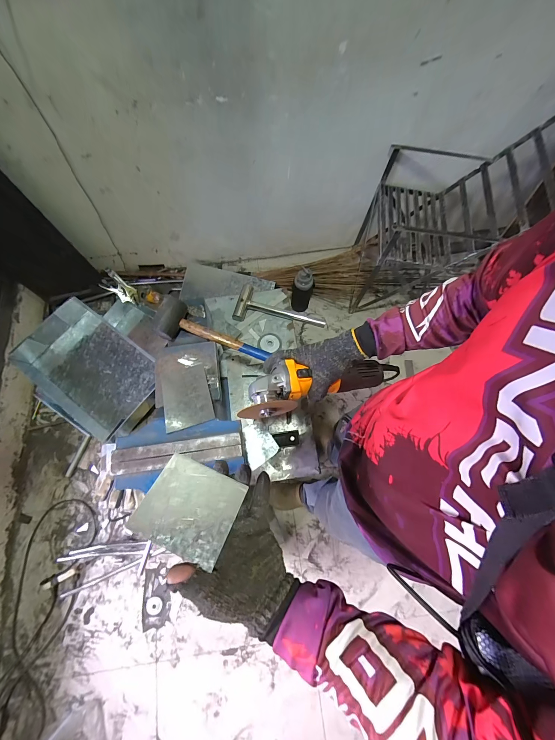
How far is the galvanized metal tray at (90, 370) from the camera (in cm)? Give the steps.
Opposite edges: (31, 334), (137, 420)
Physical span parallel to the image plane ≈ 38.6 cm
Span in the image = √((137 − 31)² + (420 − 334)²) = 136 px
Focal length ≈ 280 px
Distance = focal length × physical span ÷ span in the image = 280 × 38.6 ÷ 136 = 79.5 cm
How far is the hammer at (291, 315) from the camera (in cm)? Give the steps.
Opposite edges: (232, 315), (326, 322)
Physical span parallel to the image plane ≈ 30.8 cm
Span in the image = √((326 − 232)² + (322 − 315)²) = 94 px
Distance = focal length × physical span ÷ span in the image = 280 × 30.8 ÷ 94 = 91.7 cm
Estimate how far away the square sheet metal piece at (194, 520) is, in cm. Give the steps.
Opposite edges: (147, 491), (230, 530)
Physical span parallel to the image plane ≈ 11.1 cm
Span in the image = √((230 − 147)² + (530 − 491)²) = 92 px
Distance = focal length × physical span ÷ span in the image = 280 × 11.1 ÷ 92 = 33.8 cm
